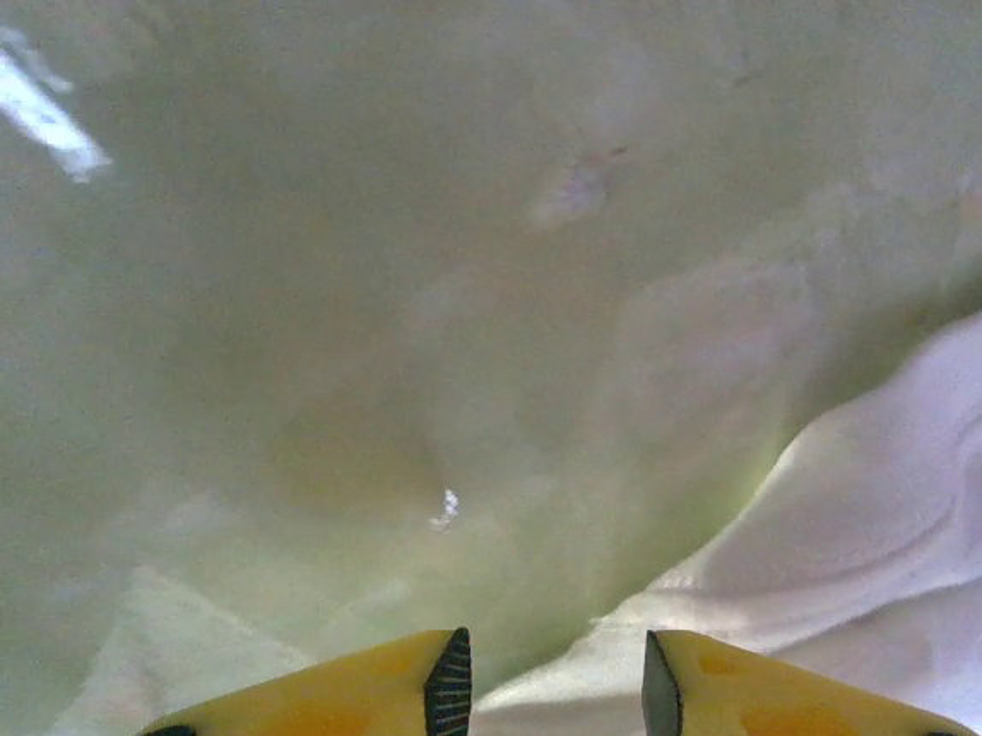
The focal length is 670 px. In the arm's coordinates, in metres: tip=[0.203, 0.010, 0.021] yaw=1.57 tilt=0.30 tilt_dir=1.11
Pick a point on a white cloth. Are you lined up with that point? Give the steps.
White cloth: at (911, 557)
Going straight down, the gripper lands at: (535, 557)
Gap right in the picture ≈ 0.071 m
Gap up in the picture ≈ -0.017 m
Picture right, in the arm's axes = (cos(yaw), sin(yaw)) = (cos(1.57), sin(1.57)) = (0.001, 1.000)
Picture up, in the arm's axes = (-sin(yaw), cos(yaw)) = (-1.000, 0.001)
Move = gap right · picture right + gap up · picture up = 0.071 · (0.001, 1.000) + (-0.017) · (-1.000, 0.001) = (0.017, 0.071) m
Target = tip + move = (0.203, 0.010) + (0.017, 0.071) = (0.220, 0.081) m
Distance to move = √(0.017² + 0.071²) = 0.073 m
Lined up (within 0.02 m)? 0.073 ≥ 0.02, so no
